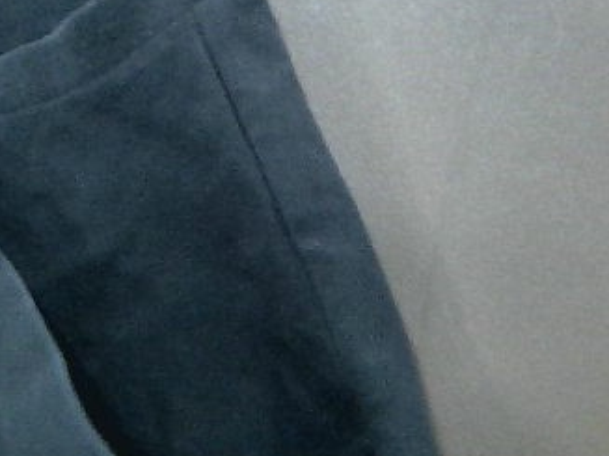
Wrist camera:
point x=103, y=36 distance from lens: 19 centimetres
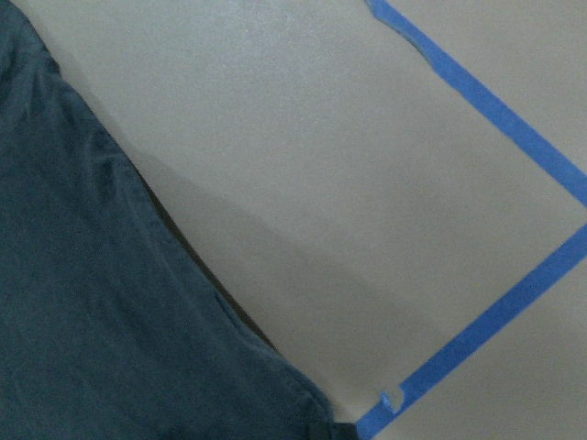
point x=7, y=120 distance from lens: 26 centimetres
